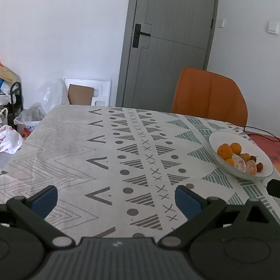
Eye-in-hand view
Is the grey door near (171, 41) less than 8 feet away from where the picture was taken? Yes or no? Yes.
Which is closer to the camera if you compare pixel (130, 242) and pixel (170, 106)? Pixel (130, 242).
Tell me how far into the scene pixel (55, 1) sits, measured from the camera. No need to be exact. About 4 feet.
Camera-to-pixel (154, 17) range? No need to be exact. About 5 feet.
Work out which of pixel (124, 117) and pixel (119, 85) is closer to the camera. Pixel (124, 117).
Distance from pixel (119, 85) to the grey door near (171, 41)? No need to be exact. About 2 feet.
